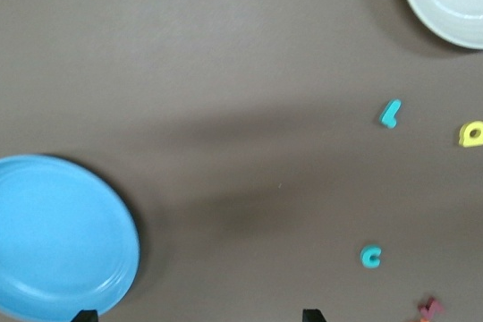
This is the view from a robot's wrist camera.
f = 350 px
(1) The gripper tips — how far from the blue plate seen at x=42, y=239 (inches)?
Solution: ~11.3 inches.
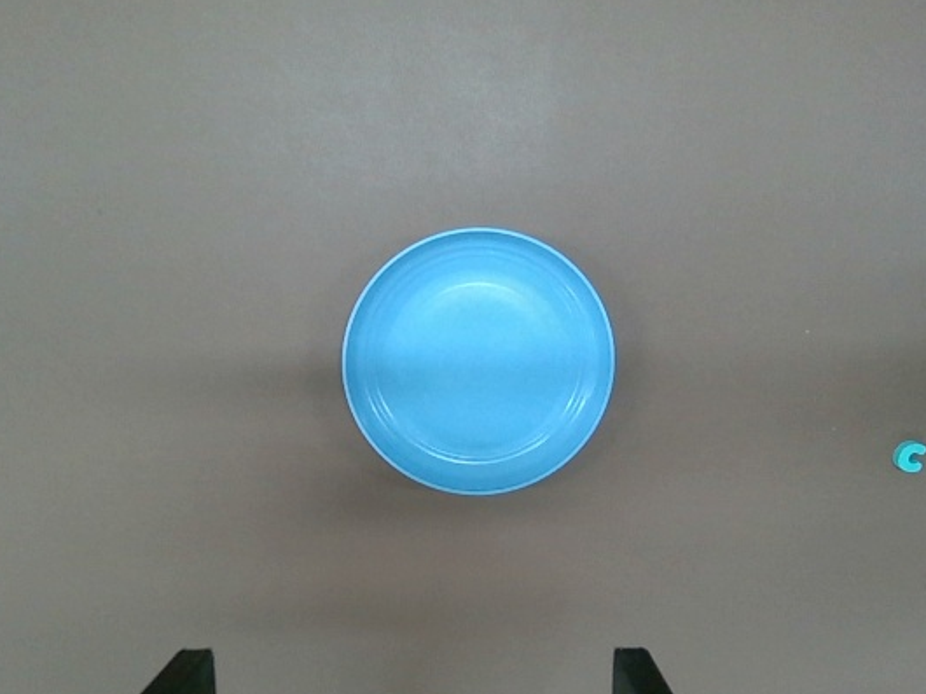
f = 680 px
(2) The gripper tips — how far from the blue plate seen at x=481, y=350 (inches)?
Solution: ~14.1 inches.
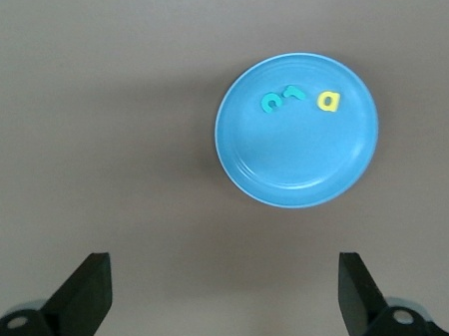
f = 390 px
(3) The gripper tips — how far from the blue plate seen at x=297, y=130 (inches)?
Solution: ~13.0 inches.
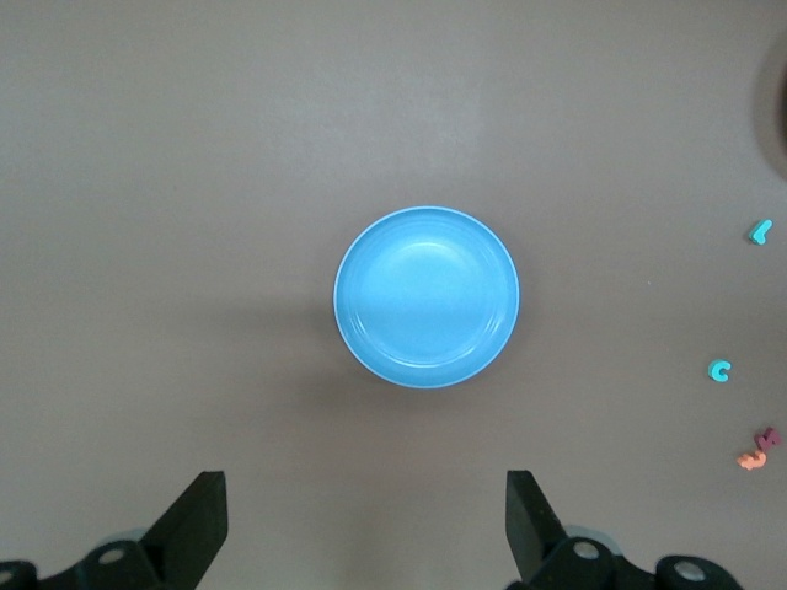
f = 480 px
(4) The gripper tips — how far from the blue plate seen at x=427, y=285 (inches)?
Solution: ~14.6 inches.
